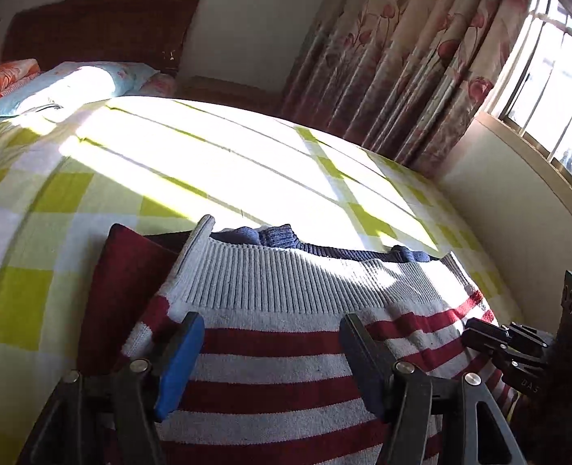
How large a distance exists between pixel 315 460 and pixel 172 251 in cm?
15.2

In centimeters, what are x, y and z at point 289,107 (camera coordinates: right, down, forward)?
(2.9, -76.2, 139.9)

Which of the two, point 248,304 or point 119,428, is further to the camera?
point 248,304

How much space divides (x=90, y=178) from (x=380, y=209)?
35.2 cm

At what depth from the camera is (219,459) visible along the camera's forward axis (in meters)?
0.072

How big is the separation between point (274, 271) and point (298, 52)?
5.586ft

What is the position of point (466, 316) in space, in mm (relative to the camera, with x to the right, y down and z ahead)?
(203, 89, 215)

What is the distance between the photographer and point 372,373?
0.074 m

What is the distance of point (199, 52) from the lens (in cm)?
122.9

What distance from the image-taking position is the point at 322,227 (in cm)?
25.0

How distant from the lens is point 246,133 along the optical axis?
0.344 metres

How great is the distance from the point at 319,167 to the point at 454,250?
10.76 inches

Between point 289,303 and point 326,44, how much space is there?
4.660 feet

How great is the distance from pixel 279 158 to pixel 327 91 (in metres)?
0.989

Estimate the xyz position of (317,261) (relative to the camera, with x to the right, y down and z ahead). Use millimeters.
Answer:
(24, 21, 185)

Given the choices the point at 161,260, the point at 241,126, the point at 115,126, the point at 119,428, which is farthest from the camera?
the point at 241,126

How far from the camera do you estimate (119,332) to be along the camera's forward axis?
0.317ft

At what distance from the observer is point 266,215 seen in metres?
0.231

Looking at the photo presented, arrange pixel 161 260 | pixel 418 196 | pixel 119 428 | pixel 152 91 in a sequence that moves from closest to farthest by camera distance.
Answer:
pixel 119 428
pixel 161 260
pixel 418 196
pixel 152 91

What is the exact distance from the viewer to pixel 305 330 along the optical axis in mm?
140

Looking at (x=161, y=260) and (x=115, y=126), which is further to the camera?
(x=115, y=126)

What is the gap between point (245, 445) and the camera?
0.266 ft
